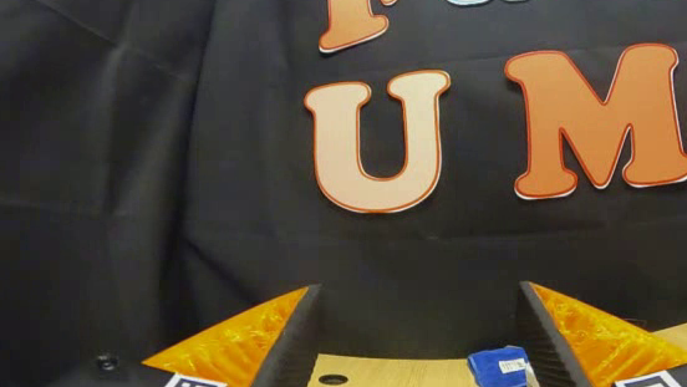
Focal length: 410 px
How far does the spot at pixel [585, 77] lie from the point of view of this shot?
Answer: 60.9 cm
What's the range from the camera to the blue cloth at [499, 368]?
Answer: 62.1 cm
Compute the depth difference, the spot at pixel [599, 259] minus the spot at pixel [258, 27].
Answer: -34.1 cm
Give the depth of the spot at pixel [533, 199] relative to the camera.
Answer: 64.8 cm
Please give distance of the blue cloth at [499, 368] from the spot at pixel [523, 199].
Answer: 36.1 cm
